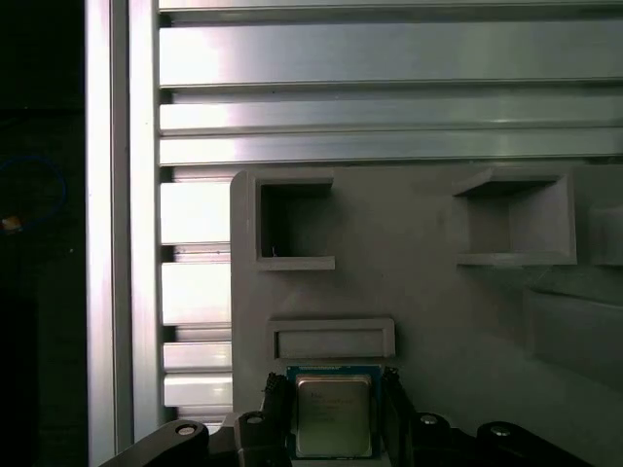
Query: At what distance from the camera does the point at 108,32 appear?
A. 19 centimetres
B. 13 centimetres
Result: A
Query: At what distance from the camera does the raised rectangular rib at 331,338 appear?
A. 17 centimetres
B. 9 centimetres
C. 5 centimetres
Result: A
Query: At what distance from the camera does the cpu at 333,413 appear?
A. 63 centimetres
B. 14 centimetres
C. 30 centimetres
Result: B
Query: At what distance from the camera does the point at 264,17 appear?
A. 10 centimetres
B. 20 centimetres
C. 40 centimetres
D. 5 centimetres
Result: B
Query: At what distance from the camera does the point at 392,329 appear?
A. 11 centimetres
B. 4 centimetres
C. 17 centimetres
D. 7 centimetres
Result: C
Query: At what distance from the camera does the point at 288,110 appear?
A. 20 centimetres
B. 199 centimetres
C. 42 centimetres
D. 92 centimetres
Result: A
